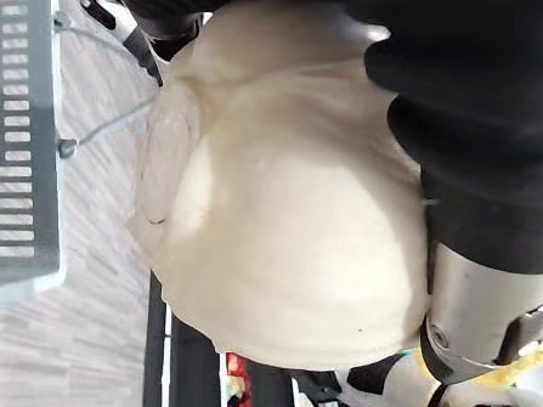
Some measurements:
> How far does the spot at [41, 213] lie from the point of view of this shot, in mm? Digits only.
309
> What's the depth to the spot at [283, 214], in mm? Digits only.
76
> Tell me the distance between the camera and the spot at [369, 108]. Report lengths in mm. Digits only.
75
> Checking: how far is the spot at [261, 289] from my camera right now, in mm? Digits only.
80
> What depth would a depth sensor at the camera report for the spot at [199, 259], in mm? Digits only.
86
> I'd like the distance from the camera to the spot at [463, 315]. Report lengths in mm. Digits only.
80
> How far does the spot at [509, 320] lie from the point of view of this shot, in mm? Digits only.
77
